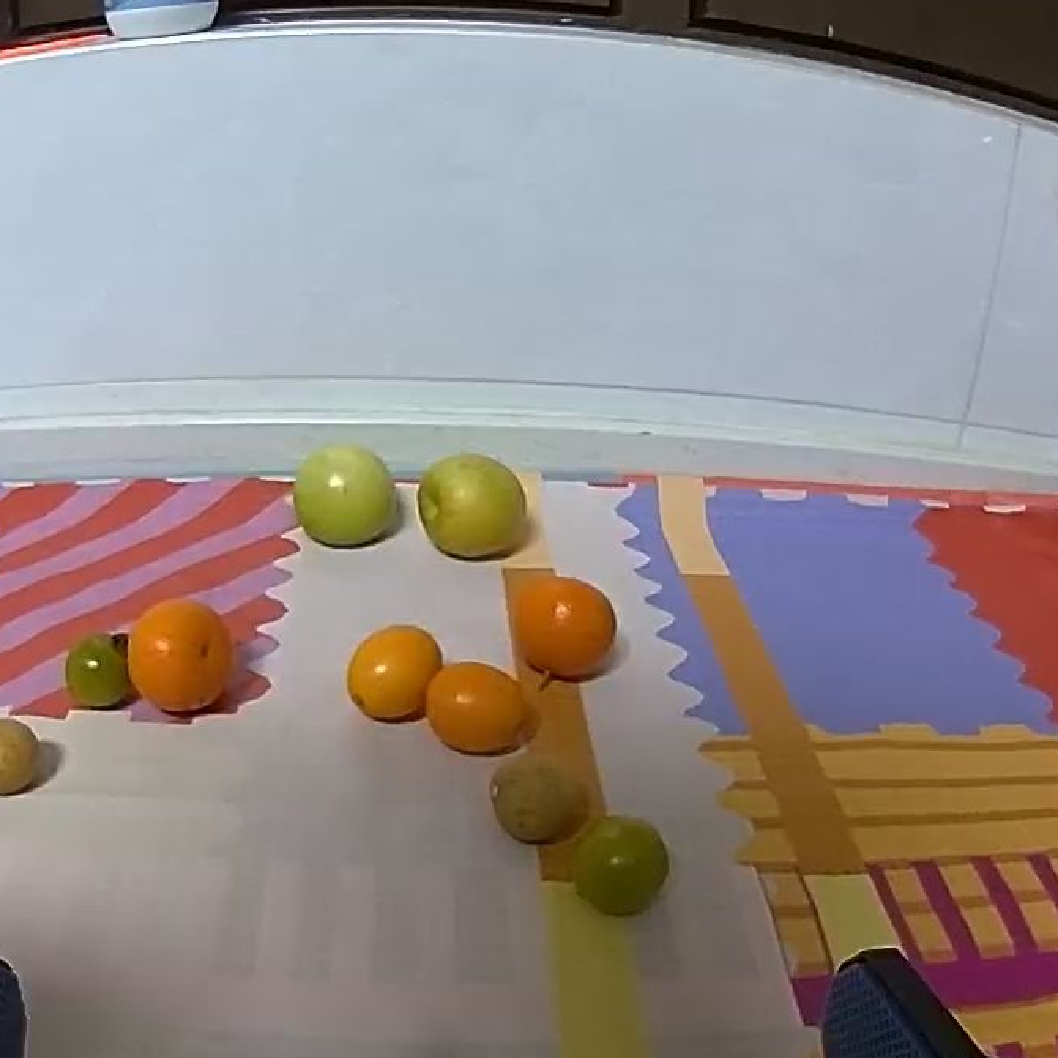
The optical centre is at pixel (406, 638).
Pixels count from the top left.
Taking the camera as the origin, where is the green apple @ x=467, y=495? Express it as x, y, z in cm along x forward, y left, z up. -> (43.5, -1.9, 7.7)
